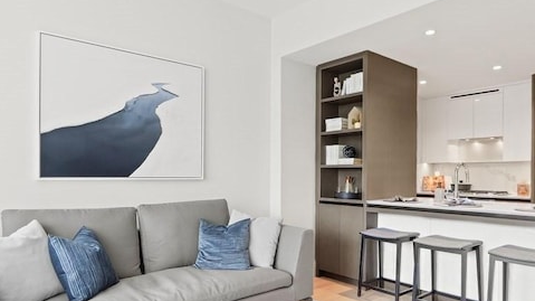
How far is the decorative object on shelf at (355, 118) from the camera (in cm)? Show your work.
Edge pixels: (354, 106), (354, 128)
Physical span ≈ 24.1 cm
Span in the image = 128 - 106 = 22 px
Focal length ≈ 380 px
Distance = focal length · physical span / span in the image = 380 · 24.1 / 22 = 416.3 cm
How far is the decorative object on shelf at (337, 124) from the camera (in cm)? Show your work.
Edge pixels: (324, 125), (347, 123)
Physical span ≈ 25.6 cm
Span in the image = √((347 - 324)² + (125 - 123)²) = 23 px
Distance = focal length · physical span / span in the image = 380 · 25.6 / 23 = 423.0 cm
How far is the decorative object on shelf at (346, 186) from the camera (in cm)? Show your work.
Edge pixels: (335, 192), (361, 192)
Physical span ≈ 29.5 cm
Span in the image = 361 - 335 = 26 px
Distance = focal length · physical span / span in the image = 380 · 29.5 / 26 = 431.2 cm
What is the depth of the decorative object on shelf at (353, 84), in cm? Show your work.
Edge pixels: (362, 71), (341, 94)
Physical span ≈ 32.8 cm
Span in the image = √((362 - 341)² + (94 - 71)²) = 31 px
Distance = focal length · physical span / span in the image = 380 · 32.8 / 31 = 402.1 cm
